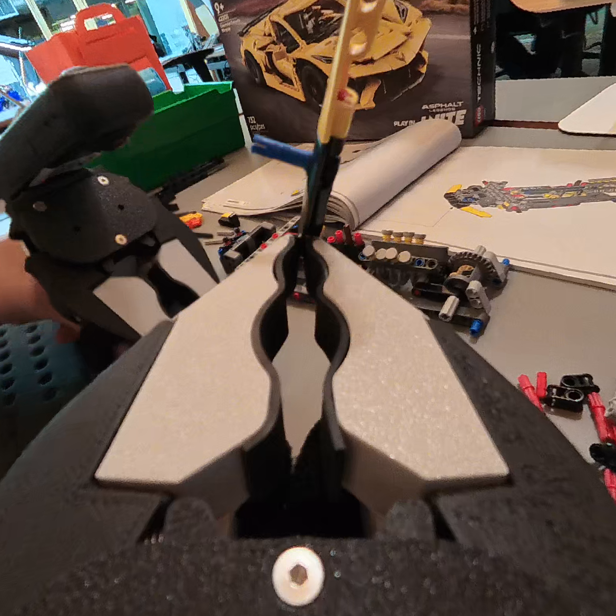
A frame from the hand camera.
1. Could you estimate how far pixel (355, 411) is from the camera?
Roughly 3.0in.
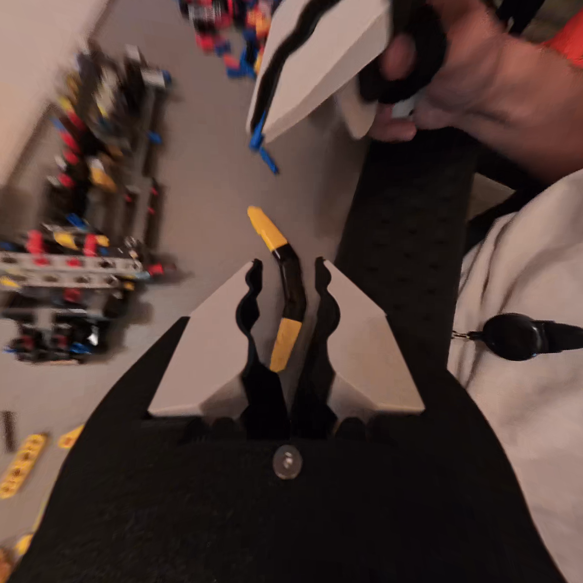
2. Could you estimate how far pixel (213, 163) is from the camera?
Roughly 7.9in.
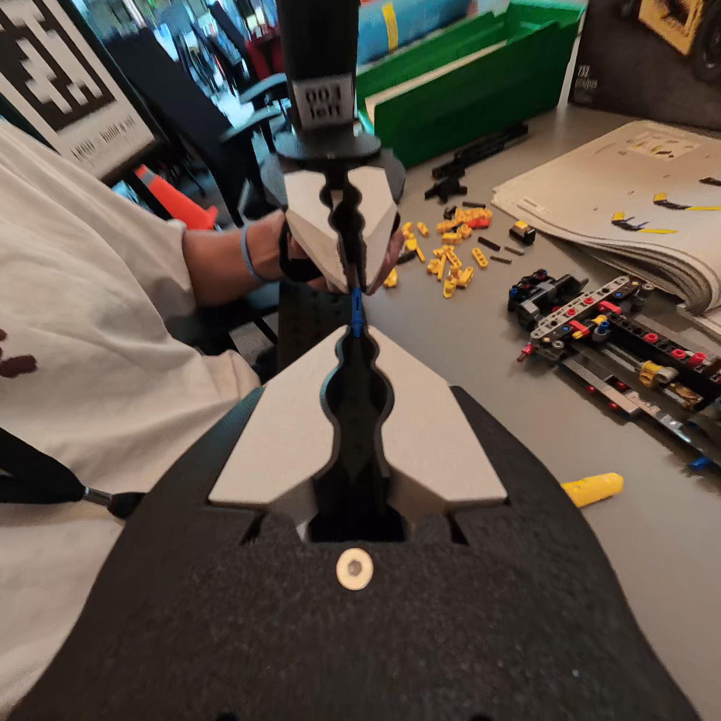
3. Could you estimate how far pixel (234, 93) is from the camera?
Roughly 141.1in.
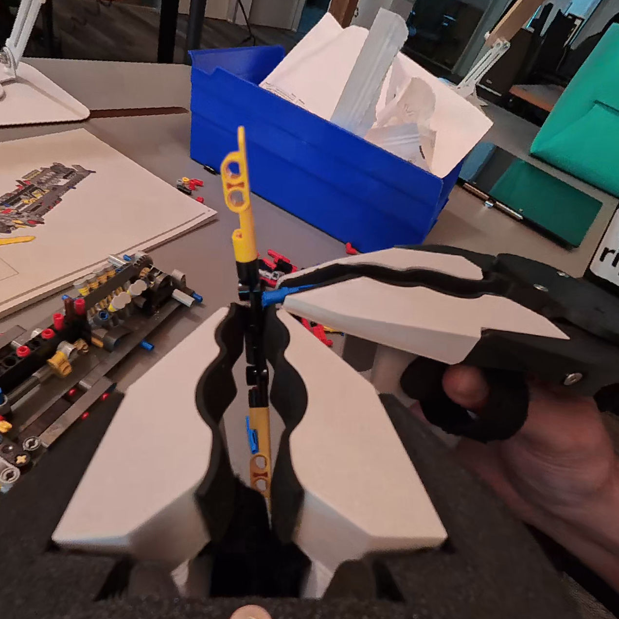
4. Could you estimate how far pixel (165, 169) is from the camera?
Roughly 17.2in.
